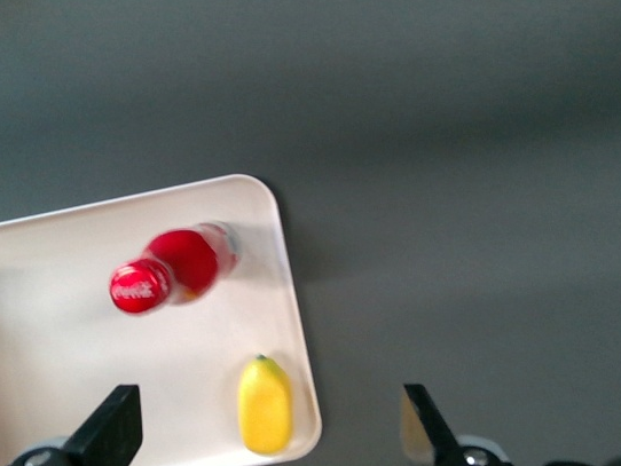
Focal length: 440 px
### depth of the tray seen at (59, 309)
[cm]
39.1 cm.

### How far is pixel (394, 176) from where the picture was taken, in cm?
39.4 cm.

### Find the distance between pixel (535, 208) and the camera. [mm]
400 mm.

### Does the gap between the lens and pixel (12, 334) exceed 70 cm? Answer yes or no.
No.

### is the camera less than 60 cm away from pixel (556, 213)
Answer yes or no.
Yes.

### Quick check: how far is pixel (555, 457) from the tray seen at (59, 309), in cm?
48.2 cm.

